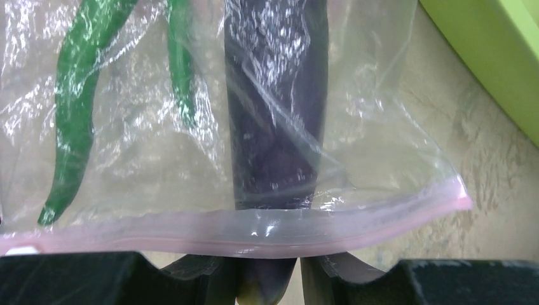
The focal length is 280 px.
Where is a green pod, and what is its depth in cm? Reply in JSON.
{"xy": [178, 20], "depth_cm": 17.9}
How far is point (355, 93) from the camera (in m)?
0.205
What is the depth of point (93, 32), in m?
0.173
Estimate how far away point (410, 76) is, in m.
0.211
